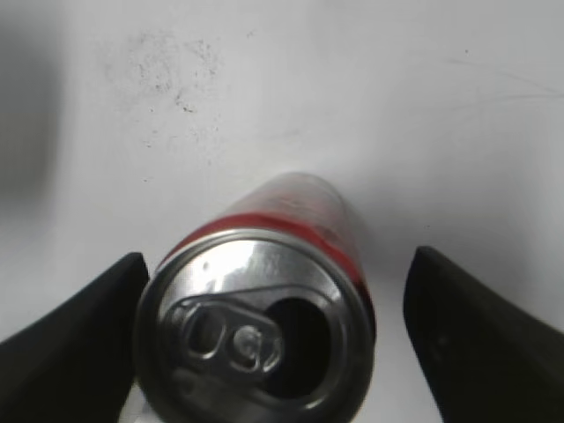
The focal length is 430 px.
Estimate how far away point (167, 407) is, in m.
0.10
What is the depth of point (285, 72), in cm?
22.6
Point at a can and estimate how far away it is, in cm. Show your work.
Location: (256, 323)
Edges: (142, 298), (369, 298)
Size in pixels = 369 - 142 = 227 px
Physical size ≈ 5.0 cm
Distance = focal length · physical size / size in pixels = 430 · 5.0 / 227 = 9.5 cm
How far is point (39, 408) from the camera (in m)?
0.07
